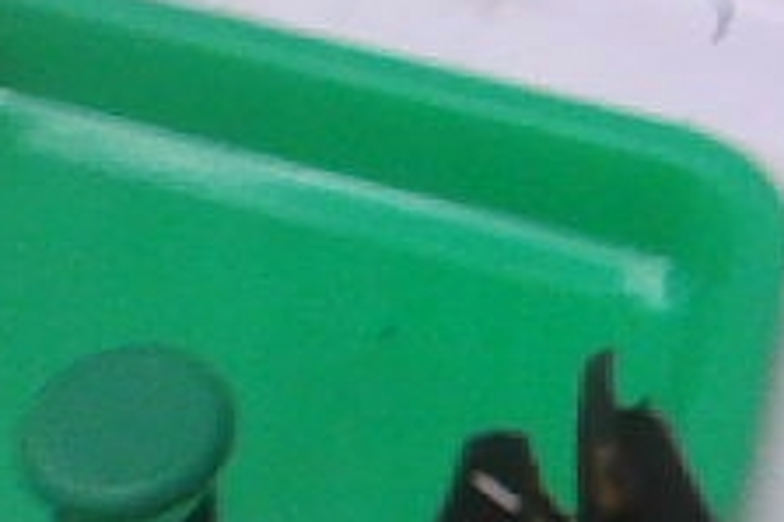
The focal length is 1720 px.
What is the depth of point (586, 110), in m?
0.458
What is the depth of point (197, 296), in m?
0.437
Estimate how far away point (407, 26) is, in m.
0.530
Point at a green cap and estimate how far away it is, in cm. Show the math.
Location: (124, 443)
Opposite edges: (22, 441), (232, 441)
Size in pixels = 232 - 22 = 210 px
Actual size ≈ 3.7 cm
Depth = focal length · actual size / size in pixels = 1720 · 3.7 / 210 = 30.3 cm
